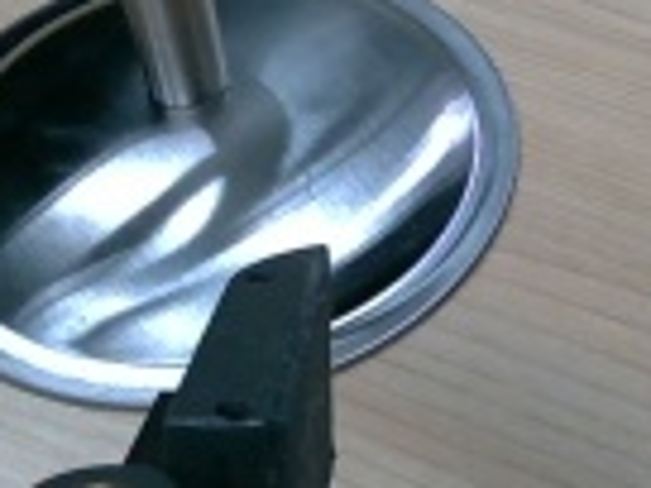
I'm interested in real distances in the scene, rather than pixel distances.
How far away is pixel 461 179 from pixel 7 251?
101mm

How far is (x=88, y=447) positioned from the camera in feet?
0.669

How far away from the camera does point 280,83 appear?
0.834 ft

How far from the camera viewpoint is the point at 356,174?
236mm

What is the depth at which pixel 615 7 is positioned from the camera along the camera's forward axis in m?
0.276

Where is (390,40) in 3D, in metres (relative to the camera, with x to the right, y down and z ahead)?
(0.017, -0.051, 0.265)

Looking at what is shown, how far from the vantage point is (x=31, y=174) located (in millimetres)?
242

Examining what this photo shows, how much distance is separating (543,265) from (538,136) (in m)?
0.040

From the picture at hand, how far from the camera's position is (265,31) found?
10.66 inches

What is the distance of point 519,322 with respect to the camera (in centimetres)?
21.3

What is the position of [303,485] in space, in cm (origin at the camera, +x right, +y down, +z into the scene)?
(-0.2, 1.9, 8.3)

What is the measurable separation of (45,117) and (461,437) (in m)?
0.126

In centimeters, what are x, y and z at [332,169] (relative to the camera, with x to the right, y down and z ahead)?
(0.2, -1.7, 23.7)

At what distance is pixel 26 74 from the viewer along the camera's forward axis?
0.866 feet

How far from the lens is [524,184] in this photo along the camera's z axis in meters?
0.238

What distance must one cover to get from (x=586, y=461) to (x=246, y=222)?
0.088m

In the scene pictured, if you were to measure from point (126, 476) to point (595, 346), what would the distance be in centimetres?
15.1

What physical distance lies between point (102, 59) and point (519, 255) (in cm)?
11.3
